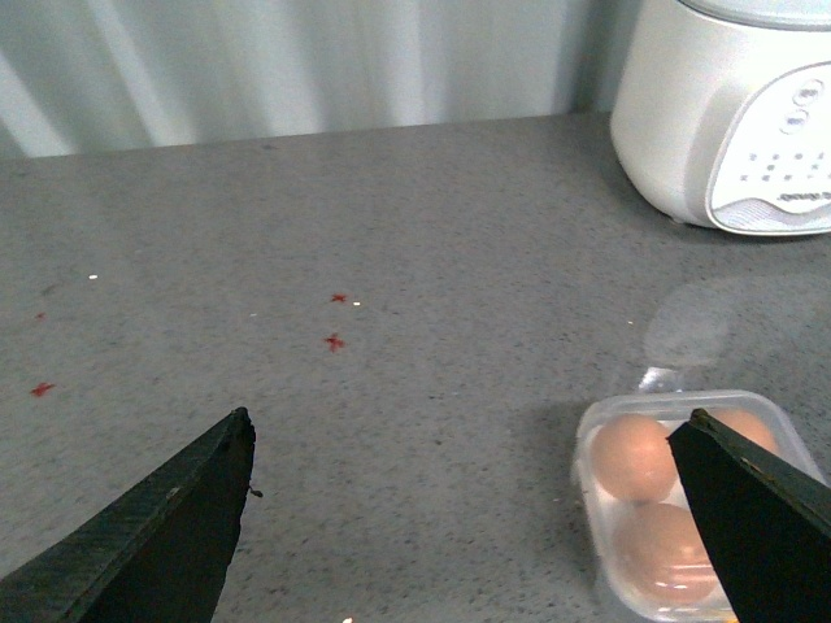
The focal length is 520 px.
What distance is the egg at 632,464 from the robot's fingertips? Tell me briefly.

Estimated at 0.172m.

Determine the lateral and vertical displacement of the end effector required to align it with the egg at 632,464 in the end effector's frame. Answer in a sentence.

It's 0.093m to the right and 0.109m down.

